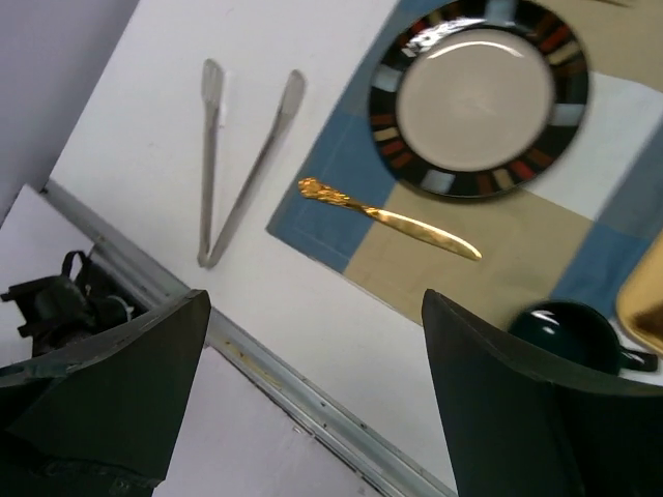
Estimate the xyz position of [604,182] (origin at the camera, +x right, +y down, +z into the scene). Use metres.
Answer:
(0.269, -0.071, 0.396)

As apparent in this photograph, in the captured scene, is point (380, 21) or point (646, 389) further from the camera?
point (380, 21)

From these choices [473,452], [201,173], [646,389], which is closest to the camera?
[646,389]

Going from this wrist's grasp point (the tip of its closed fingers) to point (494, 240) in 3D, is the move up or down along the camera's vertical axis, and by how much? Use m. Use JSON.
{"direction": "up", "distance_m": 0.031}

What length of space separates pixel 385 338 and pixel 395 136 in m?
0.226

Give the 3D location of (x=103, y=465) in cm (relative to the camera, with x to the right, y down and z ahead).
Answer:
(-4.7, 4.3, 8.3)

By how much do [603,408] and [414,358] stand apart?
0.405 meters

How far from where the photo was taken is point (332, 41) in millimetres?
508

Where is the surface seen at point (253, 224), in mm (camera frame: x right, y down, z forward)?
(-101, -39, 521)

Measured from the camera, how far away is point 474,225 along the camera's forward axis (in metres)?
0.433

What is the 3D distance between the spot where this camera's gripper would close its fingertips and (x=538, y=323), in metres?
0.320

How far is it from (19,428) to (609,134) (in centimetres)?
49.0

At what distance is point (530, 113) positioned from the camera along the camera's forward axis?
1.365 feet

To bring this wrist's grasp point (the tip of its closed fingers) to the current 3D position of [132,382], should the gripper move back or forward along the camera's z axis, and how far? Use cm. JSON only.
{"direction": "back", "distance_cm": 5.5}

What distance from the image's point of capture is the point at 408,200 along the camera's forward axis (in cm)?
45.8

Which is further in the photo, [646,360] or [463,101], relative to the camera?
[463,101]

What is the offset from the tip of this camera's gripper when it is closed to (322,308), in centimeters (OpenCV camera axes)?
(-0.5, 4.6, 33.2)

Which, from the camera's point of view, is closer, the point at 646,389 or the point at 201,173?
the point at 646,389

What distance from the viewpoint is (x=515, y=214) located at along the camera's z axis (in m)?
0.421

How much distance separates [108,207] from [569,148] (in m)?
0.611

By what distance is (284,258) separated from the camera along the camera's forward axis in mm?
503

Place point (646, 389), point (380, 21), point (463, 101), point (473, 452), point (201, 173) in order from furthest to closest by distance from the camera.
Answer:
point (201, 173), point (380, 21), point (463, 101), point (473, 452), point (646, 389)

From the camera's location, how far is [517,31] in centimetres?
42.3

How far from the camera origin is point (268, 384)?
1.620ft

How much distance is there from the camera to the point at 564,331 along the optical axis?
0.380 metres

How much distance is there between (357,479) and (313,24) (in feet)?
1.822

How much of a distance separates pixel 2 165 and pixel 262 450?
0.586 meters
